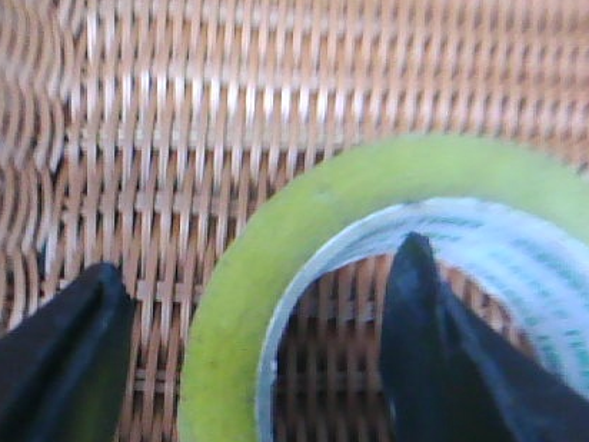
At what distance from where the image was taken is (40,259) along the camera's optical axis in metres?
0.187

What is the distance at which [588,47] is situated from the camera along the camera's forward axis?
225mm

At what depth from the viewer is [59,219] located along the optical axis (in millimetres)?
190

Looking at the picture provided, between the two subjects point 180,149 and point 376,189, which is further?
point 180,149

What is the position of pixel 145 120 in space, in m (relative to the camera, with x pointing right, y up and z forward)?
(-0.044, 0.029, 0.202)

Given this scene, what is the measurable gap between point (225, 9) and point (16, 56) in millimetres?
67

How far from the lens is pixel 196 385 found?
0.139 m

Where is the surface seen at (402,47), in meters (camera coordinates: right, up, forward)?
(0.034, 0.055, 0.219)

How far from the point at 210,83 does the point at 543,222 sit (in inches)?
4.13

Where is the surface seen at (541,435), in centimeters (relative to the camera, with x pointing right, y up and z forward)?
(2.6, -2.2, 7.7)

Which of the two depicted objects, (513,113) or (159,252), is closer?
(159,252)

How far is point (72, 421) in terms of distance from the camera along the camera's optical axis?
0.090 m

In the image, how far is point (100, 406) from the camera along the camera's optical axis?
102mm

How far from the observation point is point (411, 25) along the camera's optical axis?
22.2 cm

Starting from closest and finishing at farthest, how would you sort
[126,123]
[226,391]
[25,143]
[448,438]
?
1. [448,438]
2. [226,391]
3. [25,143]
4. [126,123]

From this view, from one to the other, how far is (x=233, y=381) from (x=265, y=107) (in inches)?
3.79

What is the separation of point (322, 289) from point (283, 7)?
0.090 m

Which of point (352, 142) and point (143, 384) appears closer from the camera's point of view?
point (143, 384)

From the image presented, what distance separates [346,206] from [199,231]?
0.198ft

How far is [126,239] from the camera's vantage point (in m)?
0.194

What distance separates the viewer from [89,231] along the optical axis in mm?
192

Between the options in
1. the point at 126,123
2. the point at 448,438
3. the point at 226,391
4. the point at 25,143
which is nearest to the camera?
the point at 448,438
